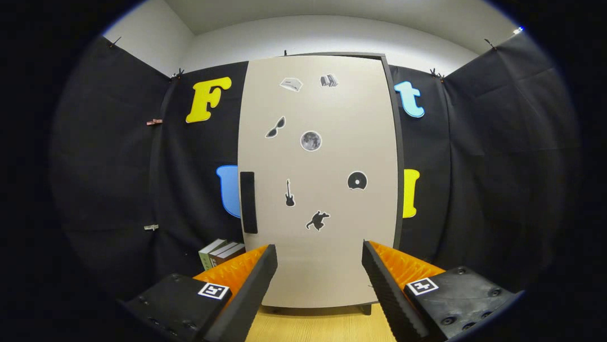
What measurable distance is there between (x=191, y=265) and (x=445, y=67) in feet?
8.134

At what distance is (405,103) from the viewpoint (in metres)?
0.943

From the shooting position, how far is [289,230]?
426mm

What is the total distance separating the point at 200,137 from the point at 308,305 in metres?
1.053

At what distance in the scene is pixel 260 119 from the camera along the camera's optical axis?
0.438 m

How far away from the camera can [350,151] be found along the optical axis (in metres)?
0.420

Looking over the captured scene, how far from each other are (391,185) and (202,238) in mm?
1024

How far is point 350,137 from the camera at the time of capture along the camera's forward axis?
421 mm

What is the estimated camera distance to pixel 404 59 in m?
0.949

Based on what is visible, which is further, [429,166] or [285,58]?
[429,166]

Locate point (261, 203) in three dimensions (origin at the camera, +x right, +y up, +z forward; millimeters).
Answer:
(-102, -90, 431)

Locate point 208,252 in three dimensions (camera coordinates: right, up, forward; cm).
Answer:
(-35.1, -33.8, 55.1)

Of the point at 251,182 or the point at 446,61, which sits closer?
the point at 251,182

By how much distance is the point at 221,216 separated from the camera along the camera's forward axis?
36.06 inches

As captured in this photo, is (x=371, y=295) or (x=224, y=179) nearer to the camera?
(x=371, y=295)

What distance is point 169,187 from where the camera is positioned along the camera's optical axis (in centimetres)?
89.4

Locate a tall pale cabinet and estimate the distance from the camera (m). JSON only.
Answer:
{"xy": [317, 183], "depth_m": 0.428}

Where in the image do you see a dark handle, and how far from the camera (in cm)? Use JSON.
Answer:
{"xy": [248, 201], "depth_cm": 42.2}

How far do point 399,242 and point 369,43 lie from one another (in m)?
1.413

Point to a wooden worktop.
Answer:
(319, 332)
